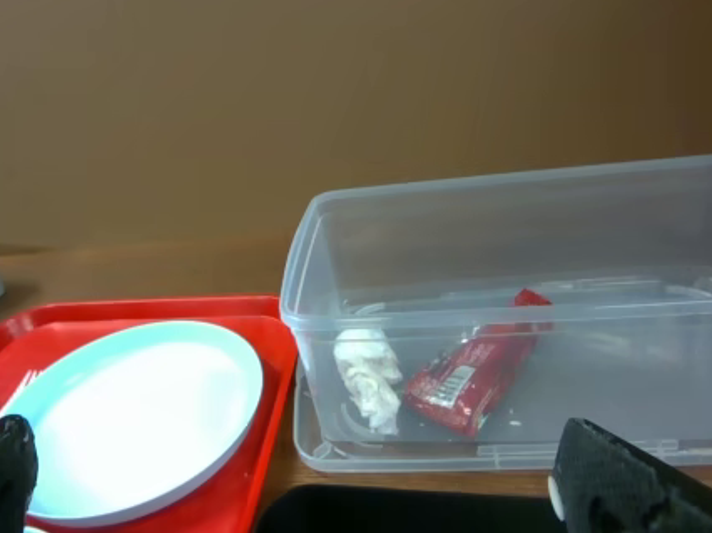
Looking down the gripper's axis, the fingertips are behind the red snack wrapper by 15.7 centimetres.
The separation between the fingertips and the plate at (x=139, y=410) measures 32.0 centimetres.
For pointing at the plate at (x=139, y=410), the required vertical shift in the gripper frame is down.
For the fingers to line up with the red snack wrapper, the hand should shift 8.3 centimetres right.
